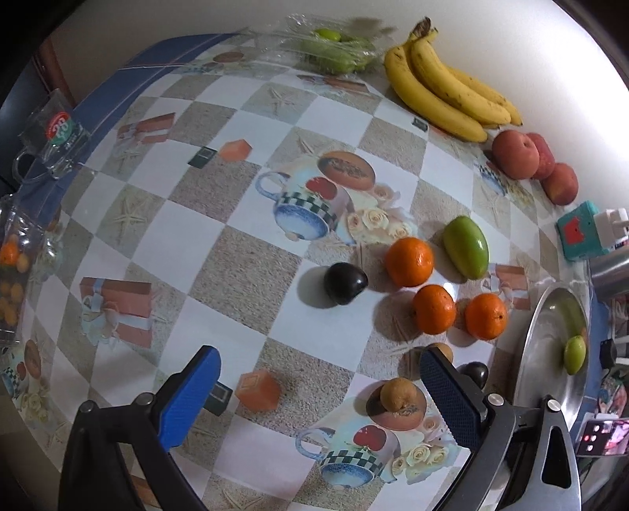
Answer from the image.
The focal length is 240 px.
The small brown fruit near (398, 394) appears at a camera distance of 138 mm.
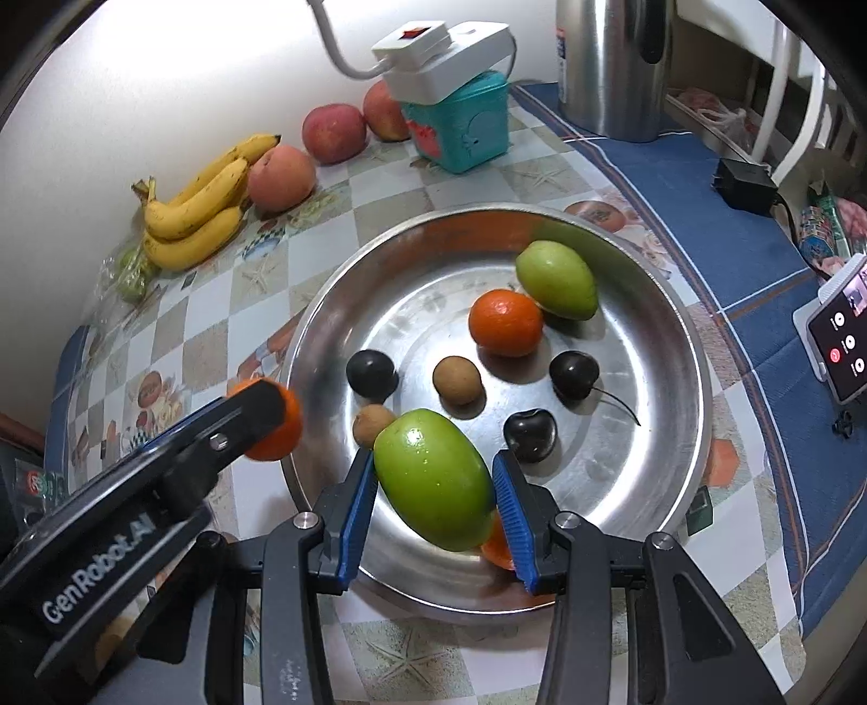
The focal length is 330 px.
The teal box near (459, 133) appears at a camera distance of 214 mm.
